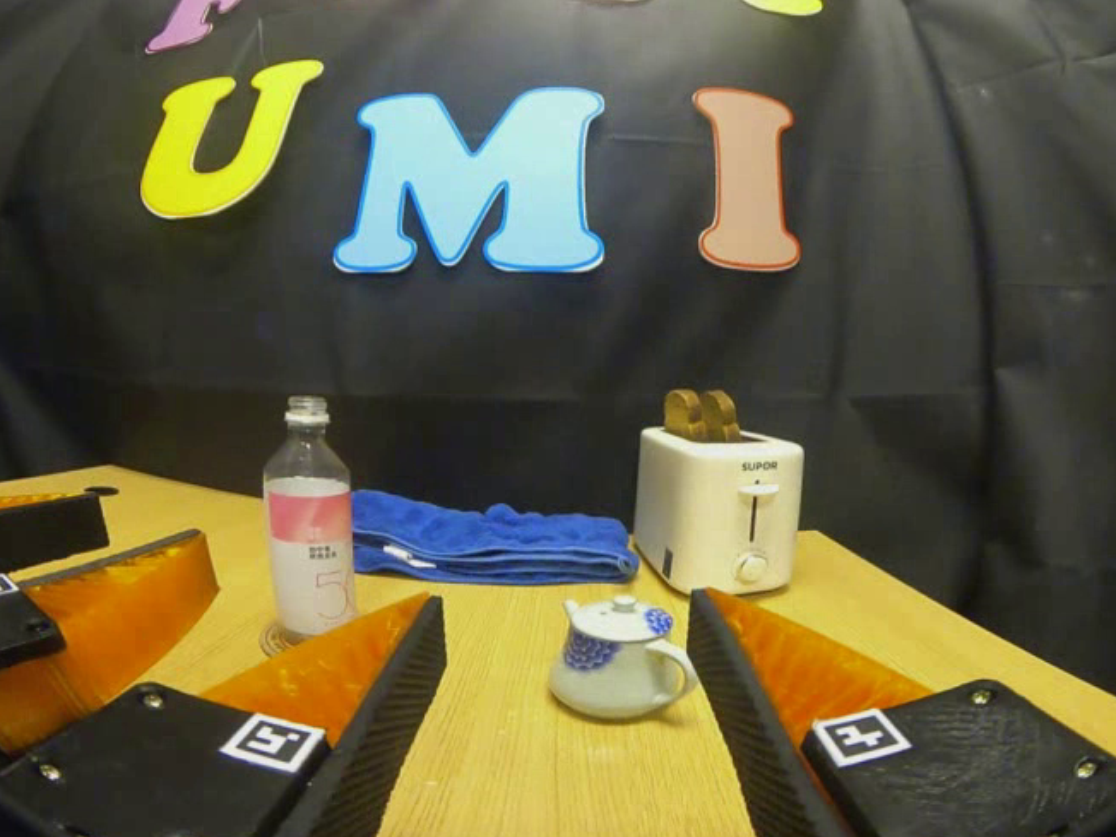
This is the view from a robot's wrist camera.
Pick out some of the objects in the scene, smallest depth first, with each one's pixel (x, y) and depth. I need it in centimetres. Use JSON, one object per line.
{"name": "white ceramic teapot", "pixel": [617, 661], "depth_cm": 25.8}
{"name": "clear plastic bottle", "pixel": [307, 495], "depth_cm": 29.1}
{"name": "white toaster", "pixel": [723, 516], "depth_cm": 44.3}
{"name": "blue towel", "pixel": [392, 534], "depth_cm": 51.2}
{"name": "yellow letter U", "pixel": [172, 187], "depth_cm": 63.4}
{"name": "blue letter M", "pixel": [534, 153], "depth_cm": 67.0}

